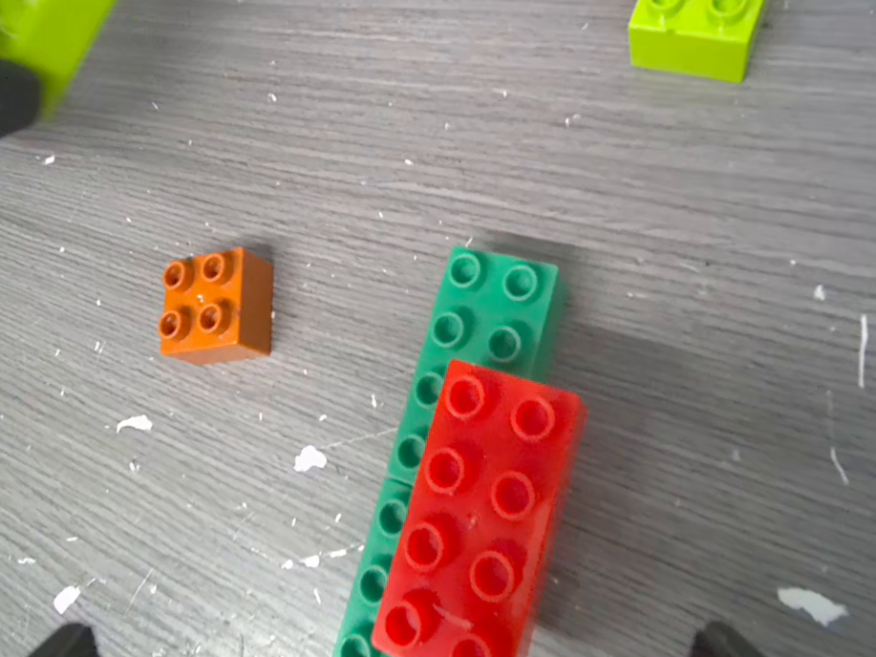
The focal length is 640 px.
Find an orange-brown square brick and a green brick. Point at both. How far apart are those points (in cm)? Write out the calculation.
Orange-brown square brick: at (218, 287), depth ~ 21.5 cm
Green brick: at (701, 1), depth ~ 17.4 cm
Gap across the image ~ 16.0 cm
Depth gap = 21.5 - 17.4 = 4.1 cm
Straight-line distance = sqrt(gap across the image**2 + depth gap**2) = sqrt(16.0**2 + 4.1**2) = 16.5 cm
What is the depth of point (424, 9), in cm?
23.5
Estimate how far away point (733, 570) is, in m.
0.153
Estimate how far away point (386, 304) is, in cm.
21.0
